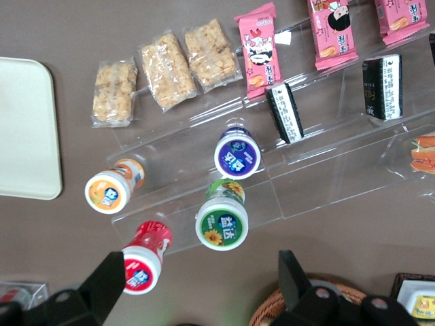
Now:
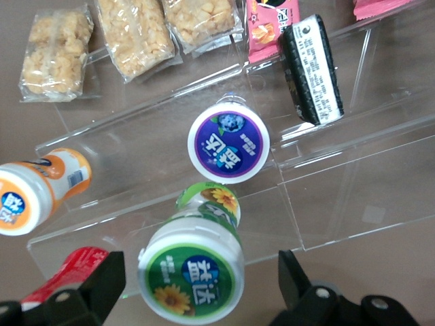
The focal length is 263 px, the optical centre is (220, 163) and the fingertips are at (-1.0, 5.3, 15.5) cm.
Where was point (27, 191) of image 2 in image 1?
[119, 187]
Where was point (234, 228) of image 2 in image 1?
[242, 203]
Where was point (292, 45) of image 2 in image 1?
[272, 100]
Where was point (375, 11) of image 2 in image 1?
[329, 64]
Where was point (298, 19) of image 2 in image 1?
[278, 71]
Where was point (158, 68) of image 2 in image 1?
[184, 100]
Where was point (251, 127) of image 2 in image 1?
[250, 148]
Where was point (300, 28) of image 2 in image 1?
[276, 90]
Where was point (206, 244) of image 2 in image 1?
[229, 208]
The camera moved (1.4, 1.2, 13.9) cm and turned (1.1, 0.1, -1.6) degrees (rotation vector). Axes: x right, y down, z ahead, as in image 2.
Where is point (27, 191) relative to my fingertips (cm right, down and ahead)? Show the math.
In image 1: (119, 187)
Lens distortion: small
Without the rotation = (119, 187) rotated by (-1.1, -0.1, 1.6) degrees = (118, 189)
Shift in x = 118 - 27 = 91 px
Pixels from centre = 118 - 220 = -102 px
Depth = (focal length * move right - pixels from centre * move ahead) / shift = (263 * 1.4 - (-102) * 13.9) / 91 = (368.2 - (-1417.8)) / 91 = 1786 / 91 = 19.6 cm
Right of the camera ≈ -14.6 cm
Down from the camera ≈ 2.2 cm
From the fingertips = (right, down, depth) - fingertips = (-14.6, 2.2, 19.6) - (-1.0, 5.3, 15.5) = (-13.6, -3.1, 4.1) cm
Would closing now pinch that exact spot? no
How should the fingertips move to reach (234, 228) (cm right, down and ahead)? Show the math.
In image 1: (242, 203)
Lens distortion: small, but the point shifts too little to triangulate reliably
Depth by eye ≈ 15.7 cm
Right of the camera = (x - centre x) * depth / focal length = (234 - 220) * 15.7 / 263 = 0.8 cm
Down from the camera = (y - centre y) * depth / focal length = (228 - 163) * 15.7 / 263 = 3.9 cm
From the fingertips = (right, down, depth) - fingertips = (0.8, 3.9, 15.7) - (-1.0, 5.3, 15.5) = (1.8, -1.4, 0.2) cm
Would closing now pinch that exact spot? maybe
